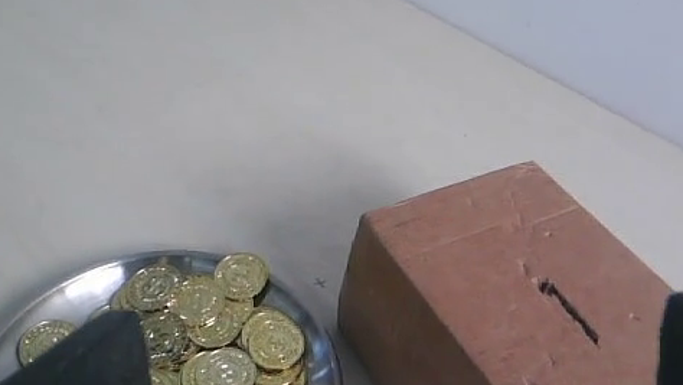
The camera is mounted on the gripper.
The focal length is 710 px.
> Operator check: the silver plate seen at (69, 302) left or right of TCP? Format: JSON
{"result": "left"}
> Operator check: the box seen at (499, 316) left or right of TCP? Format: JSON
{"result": "right"}
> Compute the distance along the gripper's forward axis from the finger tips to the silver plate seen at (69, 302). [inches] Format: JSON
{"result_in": 10.9}
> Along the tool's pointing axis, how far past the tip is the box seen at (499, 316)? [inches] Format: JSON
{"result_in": 8.0}
